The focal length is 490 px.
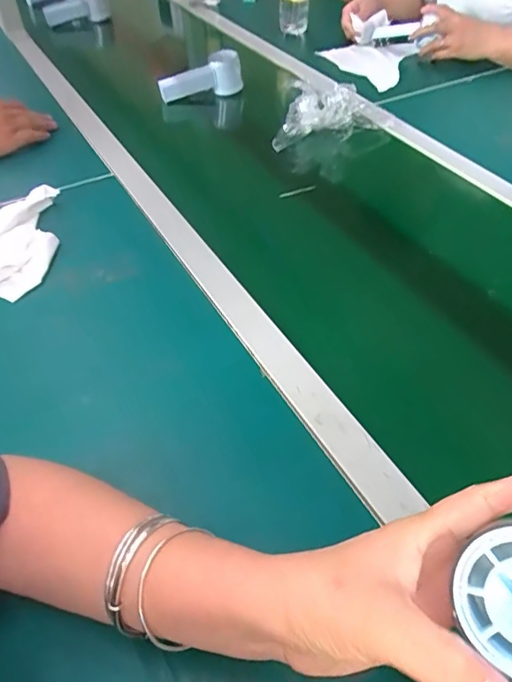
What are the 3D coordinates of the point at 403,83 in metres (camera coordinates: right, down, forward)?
(0.276, -0.481, 0.928)

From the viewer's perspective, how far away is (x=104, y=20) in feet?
4.07

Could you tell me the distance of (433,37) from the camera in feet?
3.26

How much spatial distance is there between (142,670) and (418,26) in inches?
46.01

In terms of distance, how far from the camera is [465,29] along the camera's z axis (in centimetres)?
95.4

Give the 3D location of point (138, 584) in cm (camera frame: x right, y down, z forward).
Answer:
(-6.3, 13.0, 26.0)

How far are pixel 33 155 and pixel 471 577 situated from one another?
31.03 inches

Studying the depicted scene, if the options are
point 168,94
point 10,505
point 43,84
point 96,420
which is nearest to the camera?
point 10,505

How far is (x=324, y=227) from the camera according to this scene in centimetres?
97.5

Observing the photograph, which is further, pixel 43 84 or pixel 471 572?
pixel 43 84

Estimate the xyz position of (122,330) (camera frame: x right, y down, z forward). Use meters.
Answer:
(-0.147, -0.011, 0.545)

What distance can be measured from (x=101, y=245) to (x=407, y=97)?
63.2 cm

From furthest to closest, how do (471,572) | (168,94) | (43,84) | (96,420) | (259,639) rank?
(43,84) > (168,94) > (96,420) > (259,639) > (471,572)

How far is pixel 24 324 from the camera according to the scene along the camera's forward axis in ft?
1.74

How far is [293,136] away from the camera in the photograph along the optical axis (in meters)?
0.79

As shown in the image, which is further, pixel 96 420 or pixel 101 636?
pixel 96 420

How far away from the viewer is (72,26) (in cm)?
119.6

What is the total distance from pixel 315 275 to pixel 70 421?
0.65 m

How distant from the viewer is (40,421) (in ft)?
1.75

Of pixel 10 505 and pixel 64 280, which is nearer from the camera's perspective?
pixel 10 505

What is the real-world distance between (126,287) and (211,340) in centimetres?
11.4

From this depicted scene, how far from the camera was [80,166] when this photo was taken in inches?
28.41

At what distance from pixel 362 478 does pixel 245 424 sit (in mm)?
187
